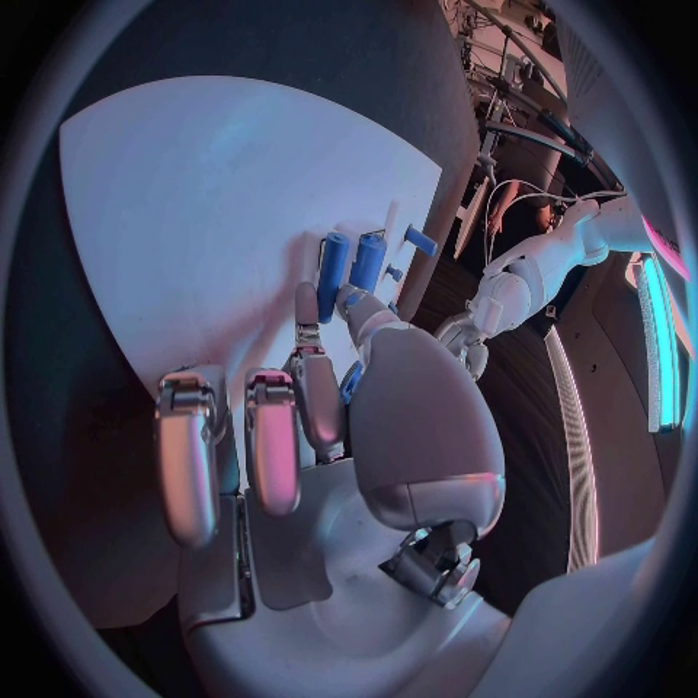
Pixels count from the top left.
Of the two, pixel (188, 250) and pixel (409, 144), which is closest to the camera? Pixel (188, 250)
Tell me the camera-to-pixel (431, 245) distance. ~0.215 m
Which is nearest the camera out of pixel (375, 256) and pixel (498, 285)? Pixel (375, 256)
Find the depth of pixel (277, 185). ~0.081 m
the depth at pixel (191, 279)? ~0.069 m
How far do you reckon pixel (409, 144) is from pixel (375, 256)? ~0.117 m
